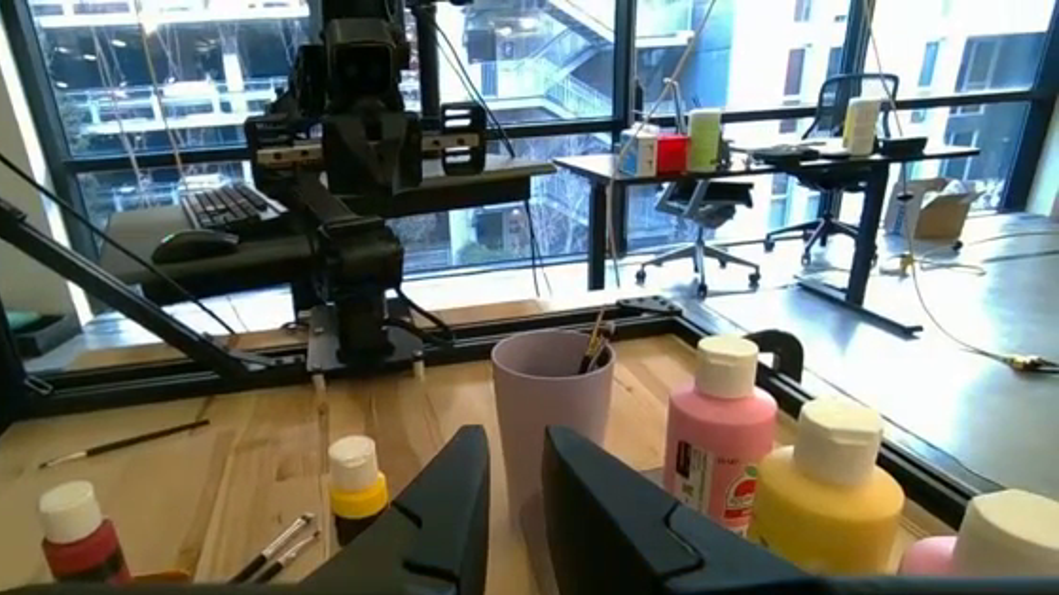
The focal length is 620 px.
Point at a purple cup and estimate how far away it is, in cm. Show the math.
Location: (548, 396)
Opposite edges: (500, 430), (606, 418)
Apparent size = √((606 - 500)² + (430 - 418)²) = 107 px
Physical size ≈ 6.4 cm
Distance from the camera = focal length · physical size / apparent size = 620 · 6.4 / 107 = 37.1 cm
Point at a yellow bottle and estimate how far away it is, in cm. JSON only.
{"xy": [828, 499], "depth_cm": 21.6}
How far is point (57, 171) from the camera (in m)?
3.10
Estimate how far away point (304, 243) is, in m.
0.96
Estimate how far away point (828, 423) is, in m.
0.22
